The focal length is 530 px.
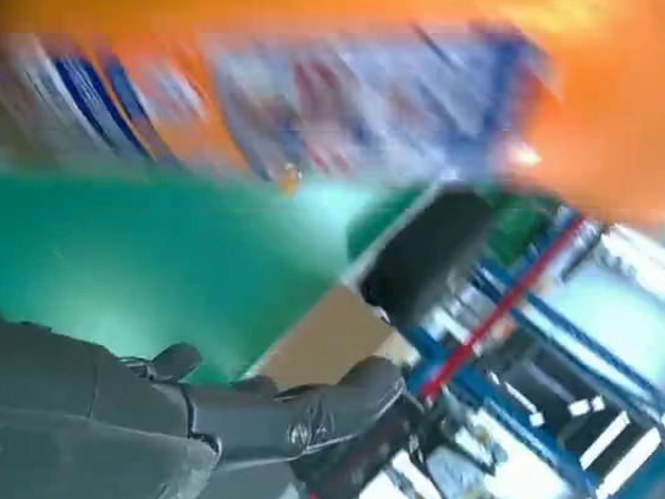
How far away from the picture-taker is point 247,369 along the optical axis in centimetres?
81.1

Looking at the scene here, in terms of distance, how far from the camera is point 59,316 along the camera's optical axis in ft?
1.276

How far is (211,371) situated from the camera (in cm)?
71.1

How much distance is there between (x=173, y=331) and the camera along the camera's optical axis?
1.792 ft

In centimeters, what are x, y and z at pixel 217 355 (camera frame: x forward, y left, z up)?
(68.4, 15.3, -14.0)

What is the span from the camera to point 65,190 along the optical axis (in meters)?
0.318

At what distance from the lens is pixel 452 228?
891 mm

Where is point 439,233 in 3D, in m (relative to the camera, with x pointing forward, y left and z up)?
(0.889, -0.170, 0.026)

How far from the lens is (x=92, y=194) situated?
1.111 ft

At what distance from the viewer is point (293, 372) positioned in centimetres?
84.5

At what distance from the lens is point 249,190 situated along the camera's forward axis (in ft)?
1.589
